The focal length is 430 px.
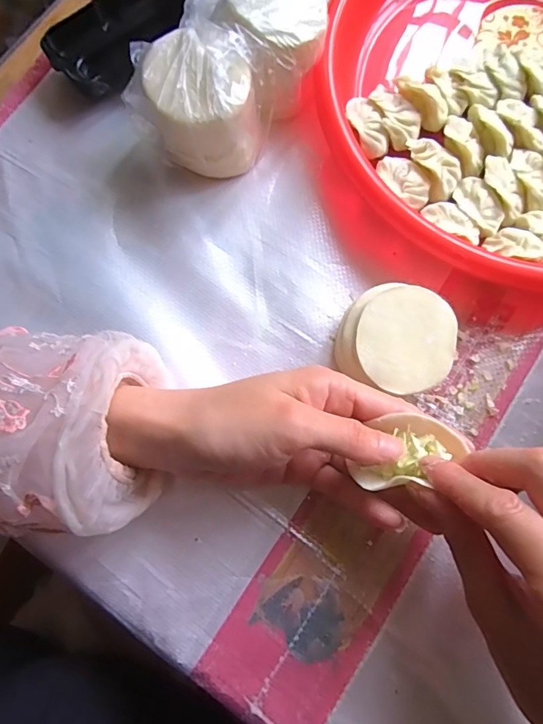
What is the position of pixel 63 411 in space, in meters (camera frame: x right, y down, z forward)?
(-0.089, 0.021, 0.183)

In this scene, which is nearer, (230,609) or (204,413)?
(204,413)

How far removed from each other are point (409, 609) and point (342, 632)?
4.1 centimetres

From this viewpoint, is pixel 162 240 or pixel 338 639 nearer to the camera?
pixel 338 639

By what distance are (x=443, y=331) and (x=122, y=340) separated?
17.8 centimetres

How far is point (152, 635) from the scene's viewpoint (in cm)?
24.3

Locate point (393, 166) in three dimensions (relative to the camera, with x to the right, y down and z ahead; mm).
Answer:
(79, -127, 278)

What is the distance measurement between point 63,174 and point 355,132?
21.0 centimetres

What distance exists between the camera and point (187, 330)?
0.282 m

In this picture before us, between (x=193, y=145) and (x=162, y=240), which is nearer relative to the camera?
(x=193, y=145)

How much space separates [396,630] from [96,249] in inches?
11.88

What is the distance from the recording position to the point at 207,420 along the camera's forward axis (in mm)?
199

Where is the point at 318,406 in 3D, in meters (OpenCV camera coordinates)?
(0.023, 0.022, 0.215)

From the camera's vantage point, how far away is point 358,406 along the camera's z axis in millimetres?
220

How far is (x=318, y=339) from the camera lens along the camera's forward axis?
0.278m

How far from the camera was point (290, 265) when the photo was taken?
0.289 metres

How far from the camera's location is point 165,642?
0.242 meters

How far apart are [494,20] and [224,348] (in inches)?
12.77

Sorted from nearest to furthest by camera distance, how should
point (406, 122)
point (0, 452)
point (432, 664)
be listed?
1. point (0, 452)
2. point (432, 664)
3. point (406, 122)

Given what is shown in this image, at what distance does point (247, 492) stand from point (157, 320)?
0.410 ft

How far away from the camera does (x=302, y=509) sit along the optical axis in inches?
10.08

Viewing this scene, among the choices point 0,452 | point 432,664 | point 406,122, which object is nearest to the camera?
point 0,452

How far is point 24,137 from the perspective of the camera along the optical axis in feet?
1.037
